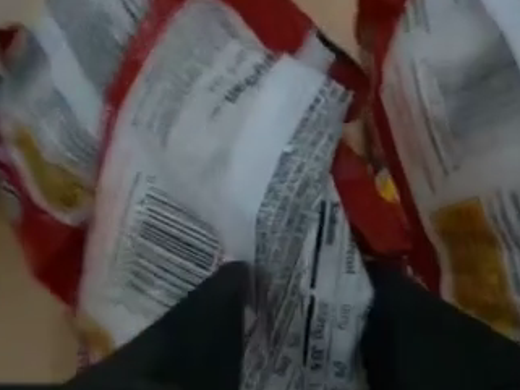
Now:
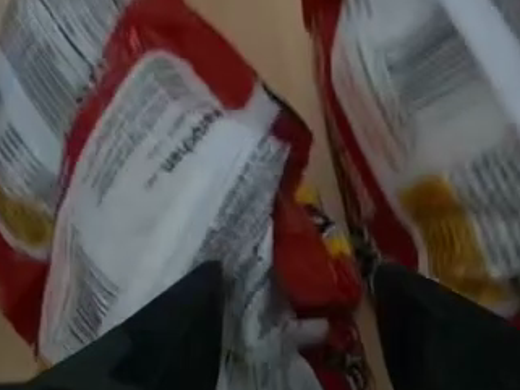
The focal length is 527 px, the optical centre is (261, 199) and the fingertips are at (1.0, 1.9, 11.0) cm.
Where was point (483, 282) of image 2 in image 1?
[502, 310]
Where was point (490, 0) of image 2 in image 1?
out of view
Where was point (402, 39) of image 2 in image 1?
[458, 62]
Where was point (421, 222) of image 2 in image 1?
[450, 244]
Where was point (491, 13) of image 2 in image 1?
out of view
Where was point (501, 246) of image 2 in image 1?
out of view
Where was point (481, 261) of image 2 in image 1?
[505, 289]
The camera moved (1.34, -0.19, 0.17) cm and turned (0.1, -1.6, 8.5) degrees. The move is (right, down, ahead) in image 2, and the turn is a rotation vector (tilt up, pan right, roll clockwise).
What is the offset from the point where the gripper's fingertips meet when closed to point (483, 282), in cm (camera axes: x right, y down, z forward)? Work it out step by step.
In image 1: (502, 310)
Lens distortion: small
Without the rotation = (502, 310) rotated by (-0.1, 1.6, -8.5) degrees = (534, 274)
Disparity in x = 534 - 483 = 51 px
Pixels from centre = 534 - 261 = 273 px
Depth = (focal length · move right - pixels from centre · move ahead) / disparity = (527 · 1.34 - 273 · 0.17) / 51 = (706.18 - 46.41) / 51 = 659.77 / 51 = 12.9 cm
Right of the camera = (x - centre x) · depth / focal length = (483 - 261) · 12.9 / 527 = 5.4 cm
Down from the camera = (y - centre y) · depth / focal length = (282 - 199) · 12.9 / 527 = 2.0 cm
From the fingertips = (right, down, depth) - fingertips = (5.4, 2.0, 12.9) - (1.0, 1.9, 11.0) = (4.4, 0.1, 1.9) cm
Is that point where the fingertips would close? no
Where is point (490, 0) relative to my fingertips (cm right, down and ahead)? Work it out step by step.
In image 1: out of view, so can't triangulate
Depth ≈ 12.3 cm
Right of the camera = (x - centre x) · depth / focal length = (490 - 261) · 12.3 / 527 = 5.3 cm
Down from the camera = (y - centre y) · depth / focal length = (0 - 199) · 12.3 / 527 = -4.6 cm
From the fingertips = (right, down, depth) - fingertips = (5.3, -4.6, 12.3) - (1.0, 1.9, 11.0) = (4.3, -6.5, 1.3) cm
Is that point where the fingertips would close? no
